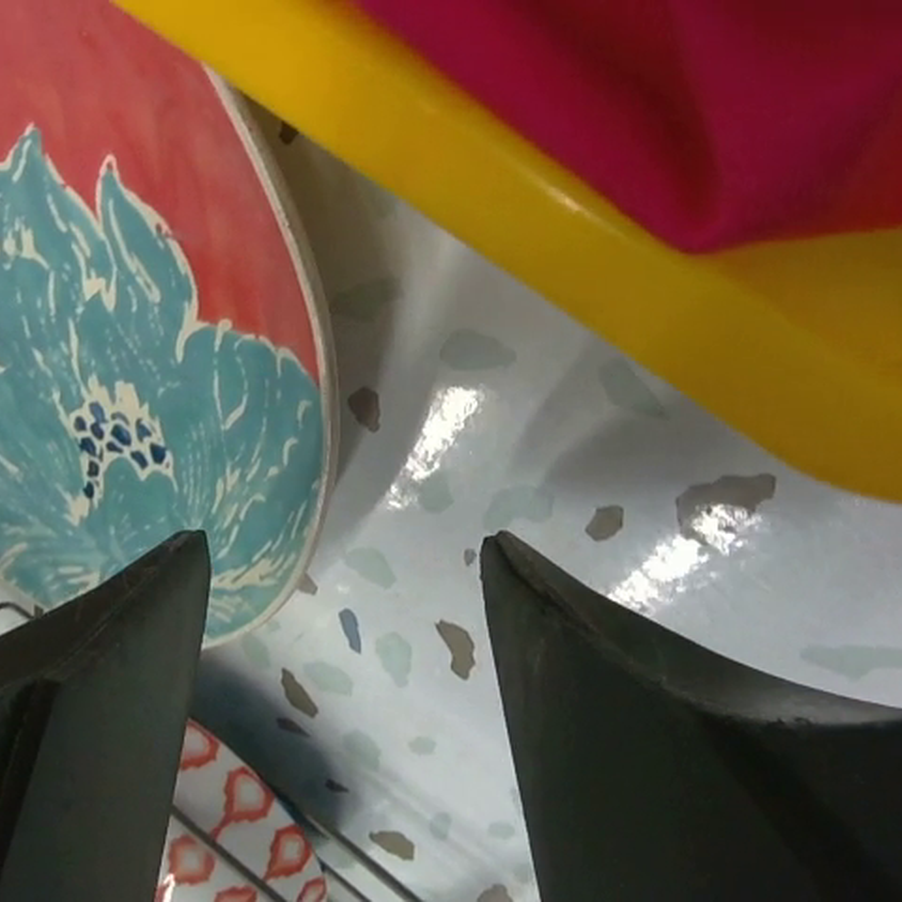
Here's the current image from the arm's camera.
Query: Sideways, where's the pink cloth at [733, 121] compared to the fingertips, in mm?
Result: From here, 31 mm right.
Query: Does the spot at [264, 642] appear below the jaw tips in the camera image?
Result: Yes.
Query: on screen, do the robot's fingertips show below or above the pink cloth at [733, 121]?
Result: The robot's fingertips appear below the pink cloth at [733, 121] in the frame.
